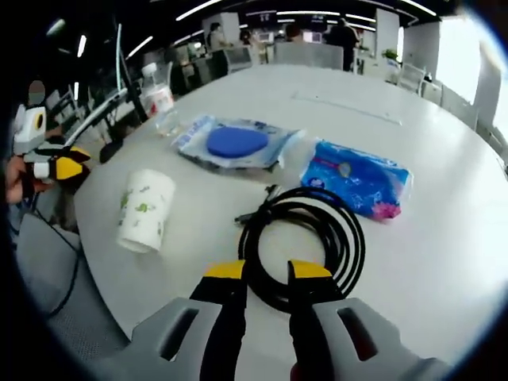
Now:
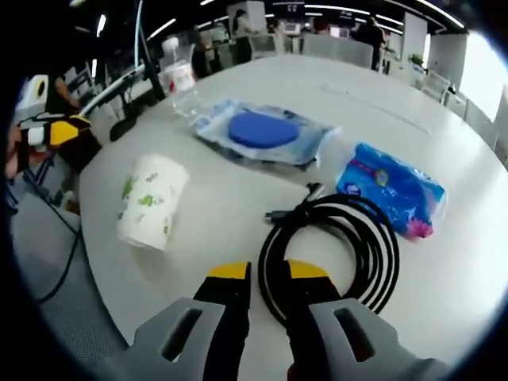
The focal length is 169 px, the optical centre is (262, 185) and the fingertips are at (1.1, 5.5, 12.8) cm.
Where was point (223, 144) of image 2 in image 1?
[202, 157]
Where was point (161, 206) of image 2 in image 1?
[154, 212]
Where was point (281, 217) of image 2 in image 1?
[249, 217]
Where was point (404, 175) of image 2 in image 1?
[366, 165]
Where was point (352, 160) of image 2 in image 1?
[314, 158]
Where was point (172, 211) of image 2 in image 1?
[164, 216]
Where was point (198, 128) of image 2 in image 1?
[180, 146]
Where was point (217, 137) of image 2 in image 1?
[197, 152]
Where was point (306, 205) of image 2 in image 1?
[268, 204]
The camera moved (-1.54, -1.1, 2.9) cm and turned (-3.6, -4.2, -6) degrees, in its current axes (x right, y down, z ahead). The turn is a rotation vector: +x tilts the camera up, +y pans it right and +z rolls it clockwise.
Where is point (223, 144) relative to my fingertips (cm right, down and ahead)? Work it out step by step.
Match in image 1: (202, 157)
Lens distortion: small
With the camera's turn undone = (202, 157) rotated by (3.6, 4.2, 6) degrees = (219, 141)
Disparity in x = 219 - 223 = -4 px, too small to triangulate
Estimated depth ≈ 21.3 cm
Right of the camera ≈ -5.1 cm
Down from the camera ≈ -5.5 cm
From the fingertips = (right, down, depth) - fingertips = (-5.1, -5.5, 21.3) - (1.1, 5.5, 12.8) = (-6.2, -11.0, 8.5) cm
Between the fingers? no
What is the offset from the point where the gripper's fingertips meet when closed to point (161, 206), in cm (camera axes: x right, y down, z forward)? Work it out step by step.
Match in image 1: (154, 212)
Lens distortion: large, but it has little effect on this depth
With the camera's turn undone = (154, 212) rotated by (3.6, 4.2, 6) degrees = (170, 190)
Disparity in y = 190 - 206 = -16 px
Pixels from centre = 190 - 185 = 5 px
Depth = (focal length * move down - pixels from centre * move ahead) / disparity = (169 * (-1.1) - 5 * 2.9) / (-16) = (-185.9 - 14.5) / (-16) = -200.4 / (-16) = 12.5 cm
Right of the camera ≈ -8.6 cm
Down from the camera ≈ 1.8 cm
From the fingertips = (right, down, depth) - fingertips = (-8.6, 1.8, 12.5) - (1.1, 5.5, 12.8) = (-9.7, -3.7, -0.3) cm
Between the fingers? no
